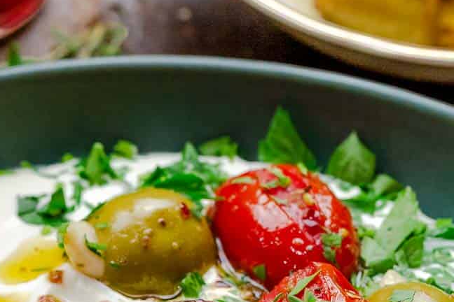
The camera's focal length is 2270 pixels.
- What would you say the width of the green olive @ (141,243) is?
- 0.8 inches.
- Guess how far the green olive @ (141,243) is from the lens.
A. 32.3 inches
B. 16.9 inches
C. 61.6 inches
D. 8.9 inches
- B
